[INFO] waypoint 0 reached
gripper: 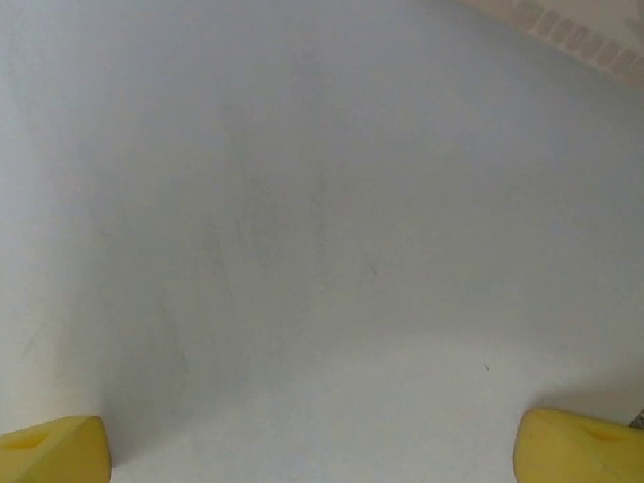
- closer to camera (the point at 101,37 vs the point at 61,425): point at 61,425
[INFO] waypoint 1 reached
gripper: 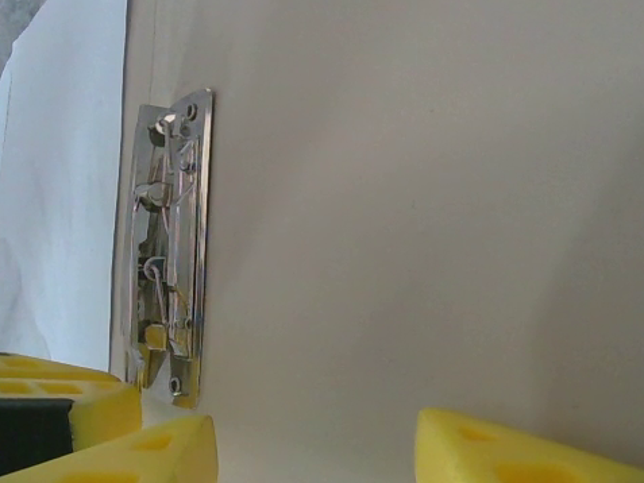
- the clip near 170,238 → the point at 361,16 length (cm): 9.6
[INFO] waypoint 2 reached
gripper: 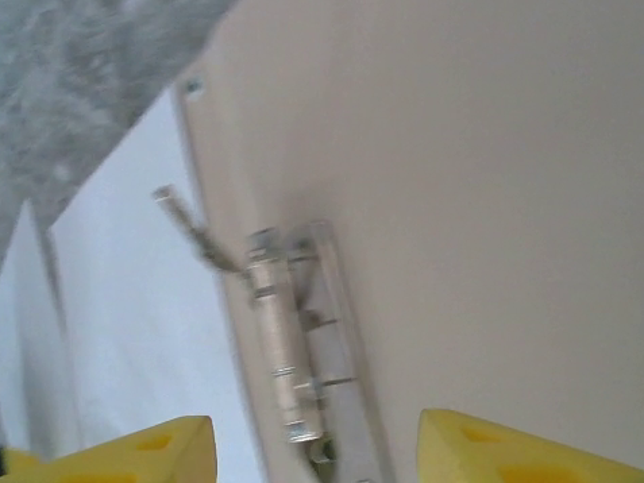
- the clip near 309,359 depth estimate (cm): 20.1
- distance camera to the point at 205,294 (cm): 25.1
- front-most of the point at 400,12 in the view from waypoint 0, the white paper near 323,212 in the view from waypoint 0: point at 400,12 in the view from waypoint 0
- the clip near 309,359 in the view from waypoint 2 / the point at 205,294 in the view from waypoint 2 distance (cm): 7.4
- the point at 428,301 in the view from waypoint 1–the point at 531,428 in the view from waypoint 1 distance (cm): 2.9
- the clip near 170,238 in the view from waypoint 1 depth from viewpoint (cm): 17.7
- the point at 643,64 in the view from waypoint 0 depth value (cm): 6.4
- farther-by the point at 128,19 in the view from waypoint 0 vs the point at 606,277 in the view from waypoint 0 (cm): 3.9
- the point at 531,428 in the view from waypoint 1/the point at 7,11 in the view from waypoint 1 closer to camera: point at 531,428 in the view from waypoint 1
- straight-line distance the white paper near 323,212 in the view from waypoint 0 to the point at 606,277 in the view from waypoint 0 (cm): 5.0
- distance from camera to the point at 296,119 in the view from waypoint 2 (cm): 20.4
